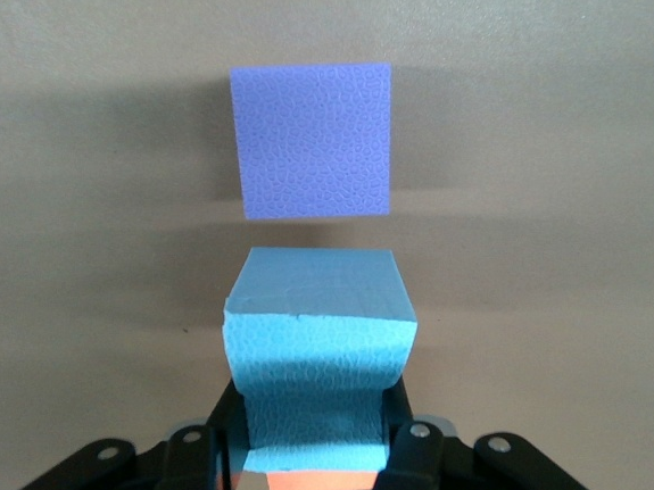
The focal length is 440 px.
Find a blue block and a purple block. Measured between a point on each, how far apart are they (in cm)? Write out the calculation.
Blue block: at (319, 331), depth ≈ 12.6 cm
Purple block: at (312, 123), depth ≈ 16.7 cm
Difference across the image ≈ 7.0 cm
Depth difference = 16.7 - 12.6 = 4.1 cm
Total distance = √(difference across the image² + depth difference²) = √(7.0² + 4.1²) = 8.1 cm
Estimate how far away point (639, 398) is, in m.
0.30
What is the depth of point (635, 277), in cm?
26.4
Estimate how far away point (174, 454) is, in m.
0.11
